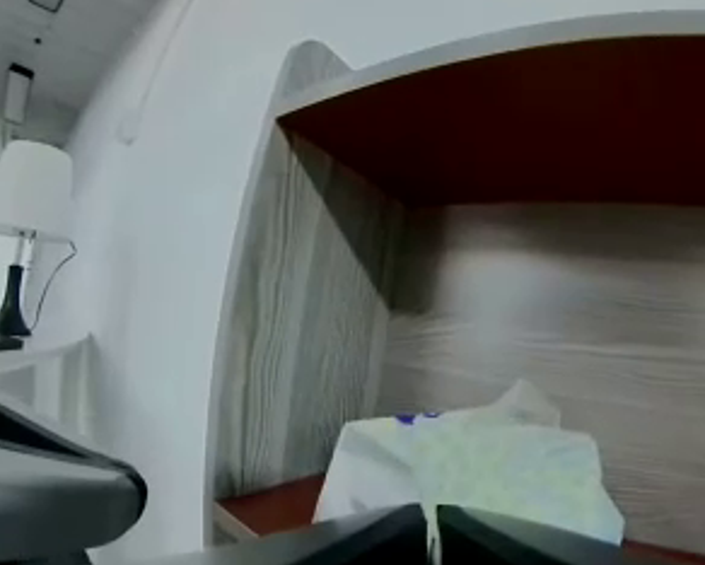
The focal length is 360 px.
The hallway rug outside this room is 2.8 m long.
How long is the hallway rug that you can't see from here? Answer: The hallway rug is 2.8 m long.
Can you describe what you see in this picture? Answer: My gripper is in front of a wood-grain shelf with reddish-brown boards, where a pale, crumpled bag-like item sits, and a white-shaded lamp stands off to the left by a white wall.
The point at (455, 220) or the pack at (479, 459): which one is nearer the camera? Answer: The pack at (479, 459)
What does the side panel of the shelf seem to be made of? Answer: Wood or wood-effect board
